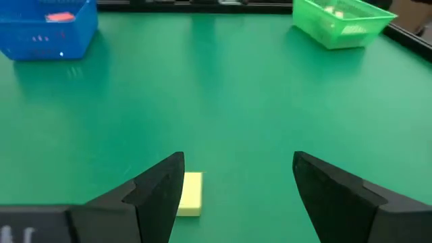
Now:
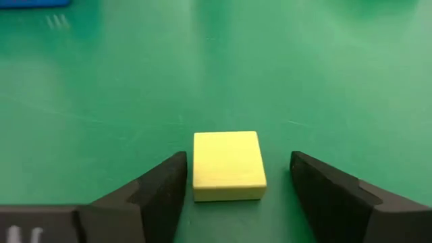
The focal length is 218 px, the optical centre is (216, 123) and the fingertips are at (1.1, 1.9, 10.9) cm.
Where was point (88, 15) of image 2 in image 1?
[98, 65]
